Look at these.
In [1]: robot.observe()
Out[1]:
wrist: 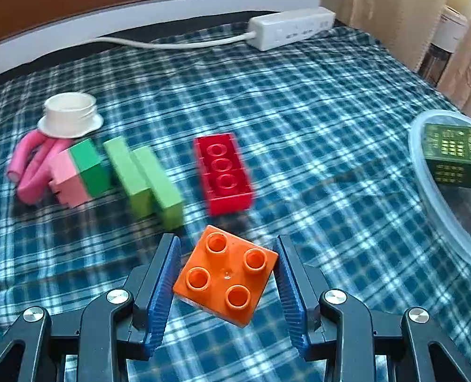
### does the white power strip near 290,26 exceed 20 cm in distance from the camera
yes

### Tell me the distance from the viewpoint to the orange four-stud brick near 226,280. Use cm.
10.2 cm

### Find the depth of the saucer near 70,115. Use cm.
21.6 cm

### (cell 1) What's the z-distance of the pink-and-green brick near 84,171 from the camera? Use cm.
18.6 cm

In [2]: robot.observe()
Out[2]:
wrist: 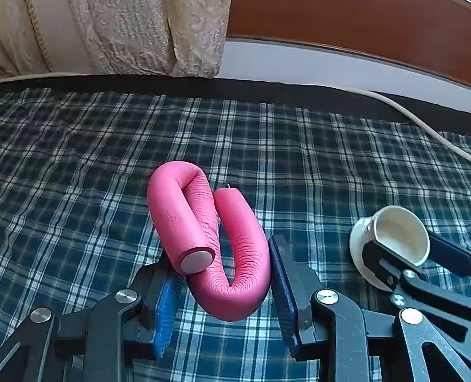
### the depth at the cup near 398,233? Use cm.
18.5 cm

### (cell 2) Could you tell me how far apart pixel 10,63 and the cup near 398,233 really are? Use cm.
48.0 cm

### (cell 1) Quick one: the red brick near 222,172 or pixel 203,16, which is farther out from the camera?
pixel 203,16

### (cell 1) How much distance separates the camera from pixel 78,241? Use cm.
18.4 cm

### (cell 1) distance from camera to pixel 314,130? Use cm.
27.6 cm

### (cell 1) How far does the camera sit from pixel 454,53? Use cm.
50.1 cm

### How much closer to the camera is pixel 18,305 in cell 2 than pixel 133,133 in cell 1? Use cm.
10.9 cm

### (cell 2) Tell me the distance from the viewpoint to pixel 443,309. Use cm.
10.0 cm

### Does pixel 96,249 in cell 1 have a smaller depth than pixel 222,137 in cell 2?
yes

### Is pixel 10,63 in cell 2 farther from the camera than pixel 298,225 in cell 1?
yes

